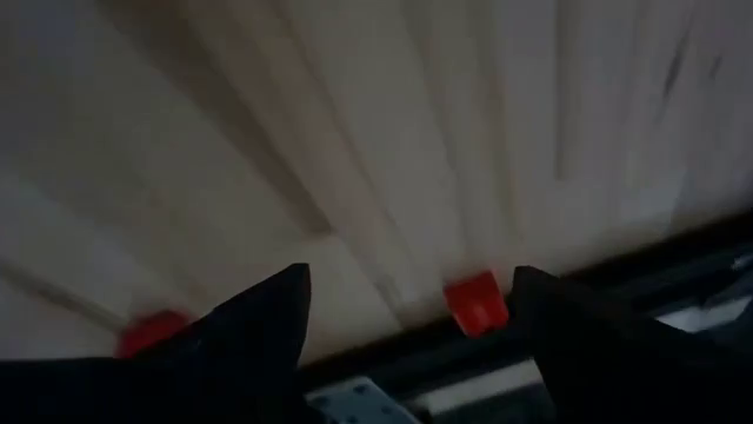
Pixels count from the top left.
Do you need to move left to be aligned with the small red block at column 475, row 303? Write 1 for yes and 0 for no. 0
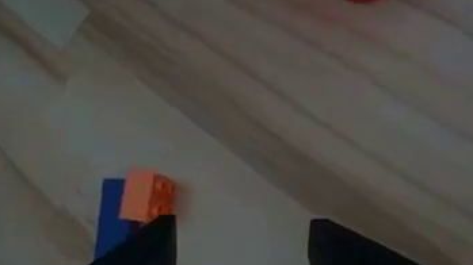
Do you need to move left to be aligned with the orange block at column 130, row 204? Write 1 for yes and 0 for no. 1
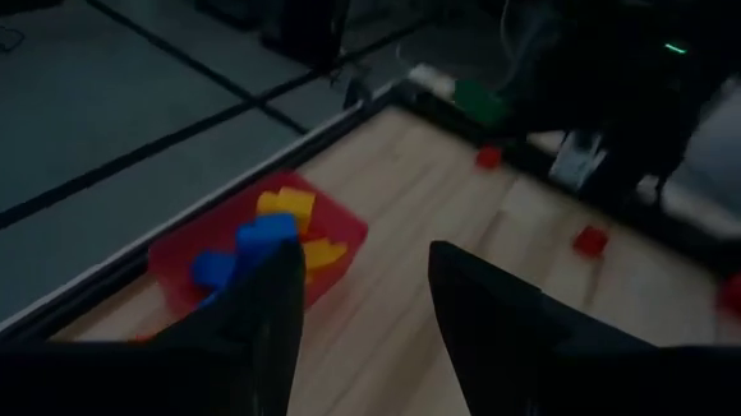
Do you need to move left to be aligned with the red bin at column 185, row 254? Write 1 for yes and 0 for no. 1
